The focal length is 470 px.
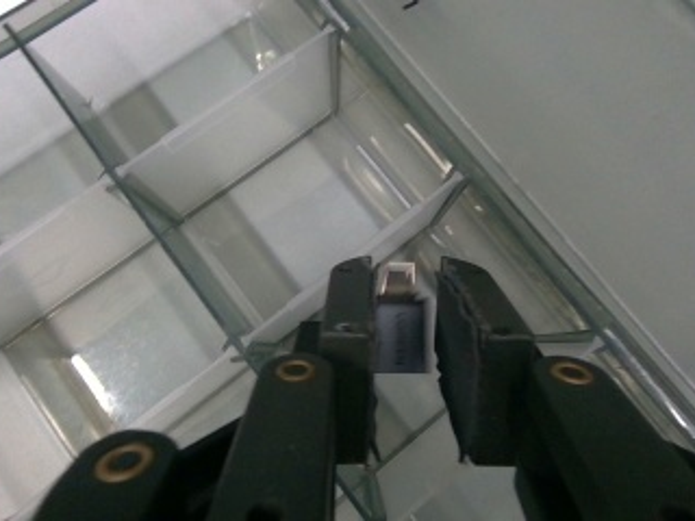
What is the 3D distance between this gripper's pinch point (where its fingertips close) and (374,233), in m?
0.038

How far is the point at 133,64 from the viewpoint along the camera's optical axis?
157 mm

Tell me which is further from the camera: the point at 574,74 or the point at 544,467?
the point at 574,74

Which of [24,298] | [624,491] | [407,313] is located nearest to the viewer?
[624,491]

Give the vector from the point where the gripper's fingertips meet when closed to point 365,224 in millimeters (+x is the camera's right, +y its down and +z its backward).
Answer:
(-5, -18, -36)

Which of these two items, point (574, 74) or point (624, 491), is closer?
point (624, 491)

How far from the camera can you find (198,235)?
0.480ft

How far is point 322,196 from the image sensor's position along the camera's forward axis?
149mm

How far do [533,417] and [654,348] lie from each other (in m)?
0.101

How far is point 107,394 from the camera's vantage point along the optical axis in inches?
5.43

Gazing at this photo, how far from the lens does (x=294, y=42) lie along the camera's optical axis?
0.159 m

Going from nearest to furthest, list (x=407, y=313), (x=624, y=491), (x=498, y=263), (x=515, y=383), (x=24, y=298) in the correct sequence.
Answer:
(x=624, y=491) < (x=515, y=383) < (x=407, y=313) < (x=24, y=298) < (x=498, y=263)

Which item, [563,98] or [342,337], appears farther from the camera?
[563,98]

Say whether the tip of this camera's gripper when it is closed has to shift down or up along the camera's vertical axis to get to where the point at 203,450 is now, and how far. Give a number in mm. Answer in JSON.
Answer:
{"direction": "down", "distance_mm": 19}

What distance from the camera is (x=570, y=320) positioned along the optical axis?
5.52 inches

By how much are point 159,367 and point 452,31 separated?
14.3 centimetres

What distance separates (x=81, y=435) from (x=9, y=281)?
0.167ft

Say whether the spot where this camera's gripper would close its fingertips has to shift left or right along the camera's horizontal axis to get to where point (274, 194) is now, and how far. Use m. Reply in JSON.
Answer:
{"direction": "left", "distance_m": 0.034}

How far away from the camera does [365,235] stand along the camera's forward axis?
0.483 feet

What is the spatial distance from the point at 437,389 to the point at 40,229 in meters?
0.110

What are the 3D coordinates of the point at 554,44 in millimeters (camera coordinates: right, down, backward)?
(71, -74, -158)

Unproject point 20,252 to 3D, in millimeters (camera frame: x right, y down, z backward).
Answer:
(-73, -2, -107)

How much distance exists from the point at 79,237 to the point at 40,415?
0.191 feet

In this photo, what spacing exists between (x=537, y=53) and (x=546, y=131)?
0.028 meters

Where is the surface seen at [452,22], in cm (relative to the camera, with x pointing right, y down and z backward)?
(3.6, -8.0, -15.8)

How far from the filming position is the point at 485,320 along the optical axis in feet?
0.240

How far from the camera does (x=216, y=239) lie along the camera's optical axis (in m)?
0.146
